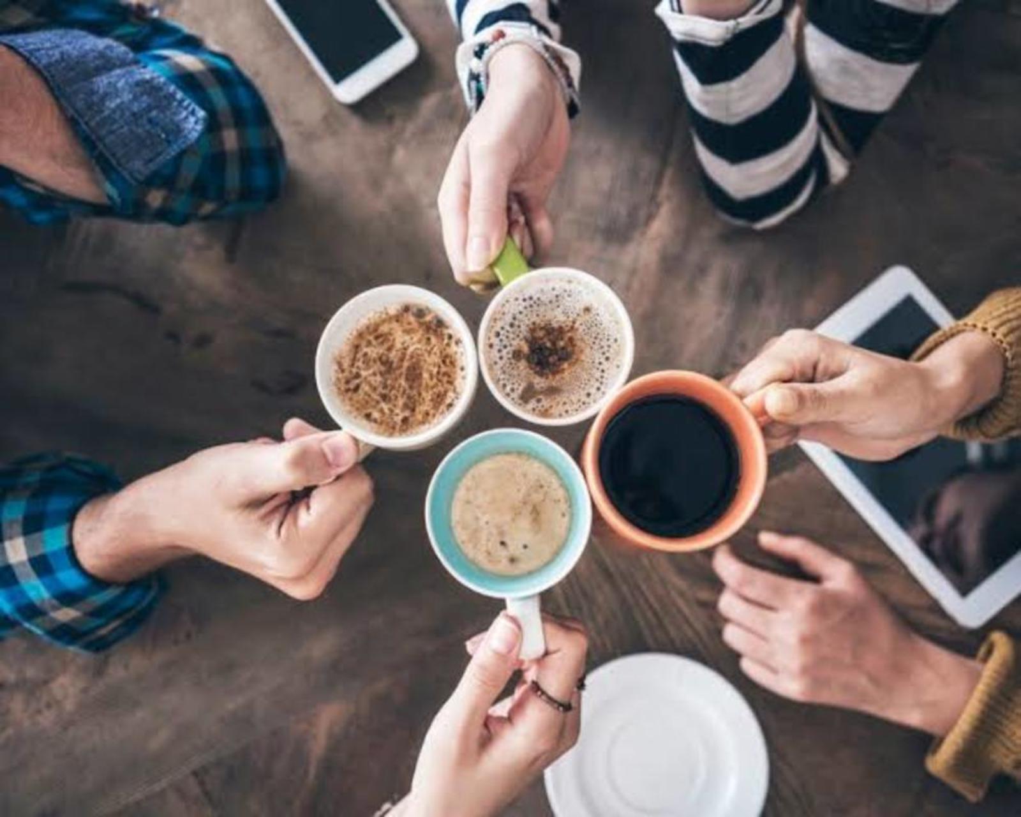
Prompt: Distance, the light blue coffee cup at (493, 581) to the white coffee cup at (527, 279), in cm?
Response: 16.8 cm.

Prompt: what is distance of the beaded bracelet at (505, 40) to the camera
Measure in cm.
Response: 81.0 cm.

Prompt: I need to know: is the white coffee cup at (527, 279) nearer the camera than the spot at (369, 673) is?
Response: Yep.

Prompt: How far from the camera would you say the light blue coffee cup at (493, 581) is, in cm?
Response: 78.7 cm.

Prompt: So how far away from us is the orange coffee mug at (738, 434) in this picture, in cm?
Response: 76.2 cm.

Prompt: The orange coffee mug at (738, 434) and the spot at (369, 673): distance, in cm?
Response: 31.3 cm.

Prompt: depth of the spot at (785, 272)
Measure in cm.
Response: 94.4 cm.

